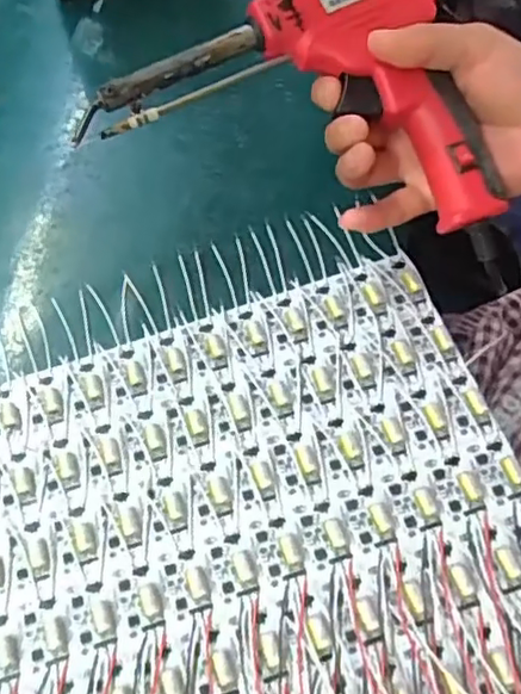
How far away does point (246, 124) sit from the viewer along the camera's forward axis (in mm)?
434

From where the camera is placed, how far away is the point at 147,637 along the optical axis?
330 millimetres

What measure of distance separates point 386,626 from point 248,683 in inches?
2.57

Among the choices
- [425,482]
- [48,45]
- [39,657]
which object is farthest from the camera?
[48,45]

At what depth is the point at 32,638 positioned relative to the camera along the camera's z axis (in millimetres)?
328

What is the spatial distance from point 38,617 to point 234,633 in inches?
3.53

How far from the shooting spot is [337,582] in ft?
1.115

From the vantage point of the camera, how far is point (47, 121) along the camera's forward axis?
429 mm

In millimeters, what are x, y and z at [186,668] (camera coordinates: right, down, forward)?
(-34, 139, 326)

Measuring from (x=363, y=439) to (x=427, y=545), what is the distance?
54 mm

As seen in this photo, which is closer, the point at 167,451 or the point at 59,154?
the point at 167,451

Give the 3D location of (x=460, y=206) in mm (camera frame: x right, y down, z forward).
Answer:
(95, -67, 341)

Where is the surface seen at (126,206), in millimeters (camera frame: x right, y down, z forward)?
(-79, -83, 407)

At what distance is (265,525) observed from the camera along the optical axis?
1.142ft

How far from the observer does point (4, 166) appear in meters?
0.423

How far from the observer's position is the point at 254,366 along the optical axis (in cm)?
37.6

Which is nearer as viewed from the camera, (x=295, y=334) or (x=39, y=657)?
(x=39, y=657)

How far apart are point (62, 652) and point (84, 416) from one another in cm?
10.7

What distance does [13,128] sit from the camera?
1.411ft

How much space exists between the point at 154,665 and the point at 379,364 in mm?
178

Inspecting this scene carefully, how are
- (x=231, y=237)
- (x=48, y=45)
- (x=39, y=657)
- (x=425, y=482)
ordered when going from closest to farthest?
(x=39, y=657) → (x=425, y=482) → (x=231, y=237) → (x=48, y=45)

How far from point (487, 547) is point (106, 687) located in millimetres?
181
